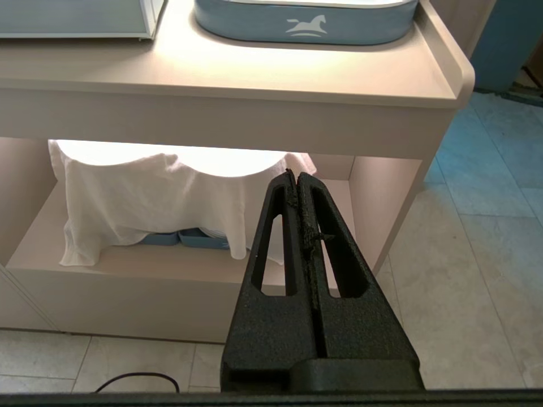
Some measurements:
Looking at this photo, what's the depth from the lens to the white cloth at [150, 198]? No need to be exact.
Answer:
768 millimetres or so.
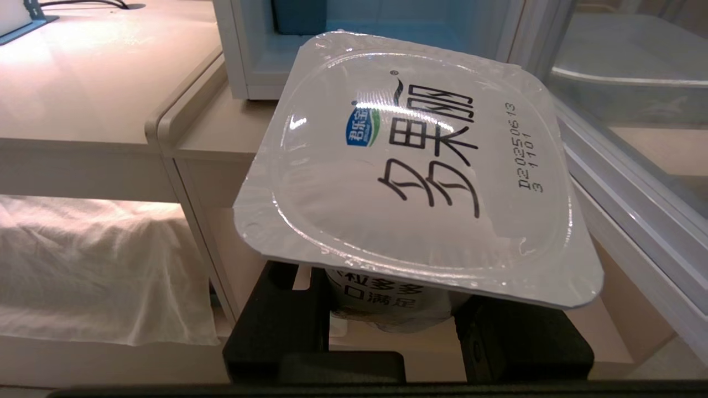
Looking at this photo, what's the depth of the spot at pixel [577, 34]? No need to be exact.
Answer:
403 millimetres or so.
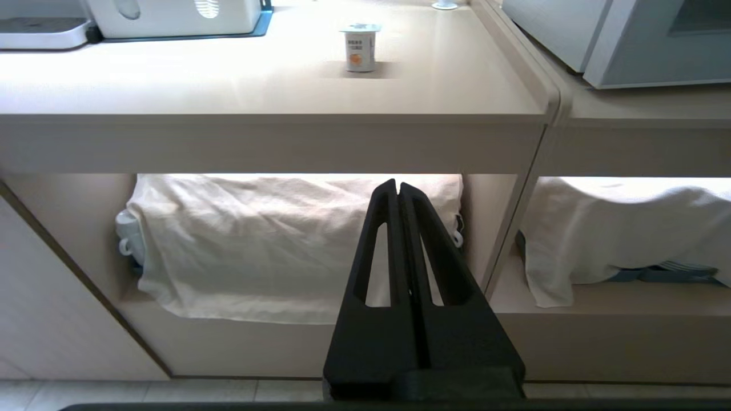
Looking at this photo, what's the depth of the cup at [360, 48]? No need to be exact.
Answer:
549 millimetres or so.
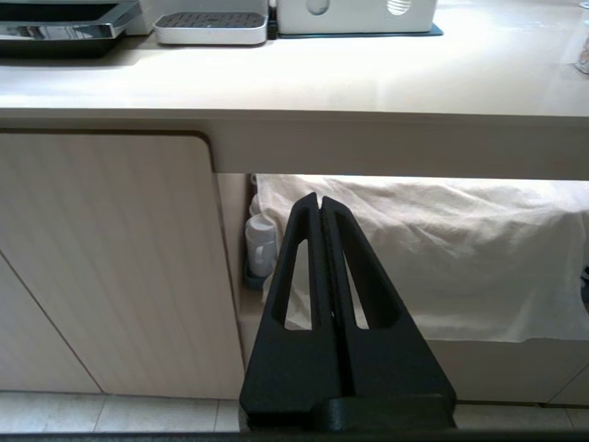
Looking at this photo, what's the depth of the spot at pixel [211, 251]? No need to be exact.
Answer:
677 millimetres or so.
